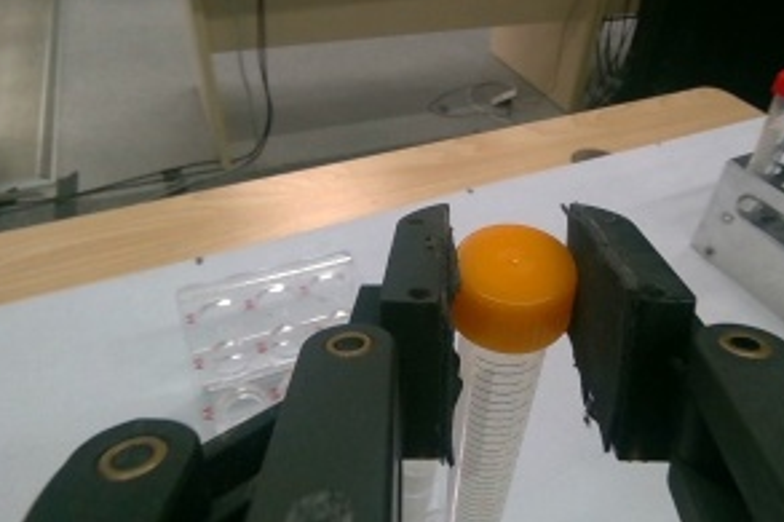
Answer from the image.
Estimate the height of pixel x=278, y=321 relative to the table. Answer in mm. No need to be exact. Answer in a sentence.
Measured up from the table, pixel x=278, y=321 is at 69 mm.
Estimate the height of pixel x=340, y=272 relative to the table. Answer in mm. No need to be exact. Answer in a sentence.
Relative to the table, the height of pixel x=340, y=272 is 70 mm.
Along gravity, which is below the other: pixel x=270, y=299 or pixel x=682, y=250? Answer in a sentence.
Of pixel x=270, y=299 and pixel x=682, y=250, pixel x=682, y=250 is lower.
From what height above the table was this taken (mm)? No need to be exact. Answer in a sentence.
The camera is 257 mm above the table.
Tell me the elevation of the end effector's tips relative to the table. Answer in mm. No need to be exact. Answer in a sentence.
The fingertips are 184 mm off the table.
